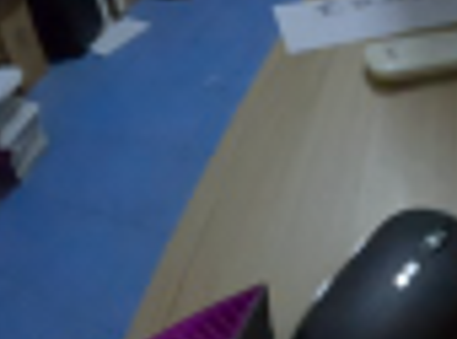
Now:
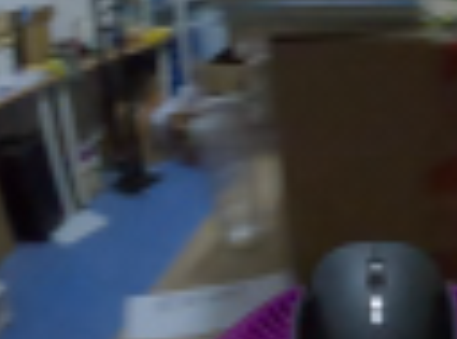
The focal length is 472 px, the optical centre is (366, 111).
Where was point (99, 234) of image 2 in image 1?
[141, 40]
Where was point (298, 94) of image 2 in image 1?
out of view
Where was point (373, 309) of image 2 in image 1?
moved
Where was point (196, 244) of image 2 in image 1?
out of view
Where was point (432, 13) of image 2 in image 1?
out of view
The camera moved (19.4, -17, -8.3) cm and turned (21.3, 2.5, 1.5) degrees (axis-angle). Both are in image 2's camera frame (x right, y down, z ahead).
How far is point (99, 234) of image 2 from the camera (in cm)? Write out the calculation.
In image 1: (141, 40)
Lens distortion: too large to triangulate
Estimated depth ≈ 194.7 cm
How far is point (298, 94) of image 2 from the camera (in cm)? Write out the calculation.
In image 1: out of view, so can't triangulate
Estimated depth ≈ 47.9 cm
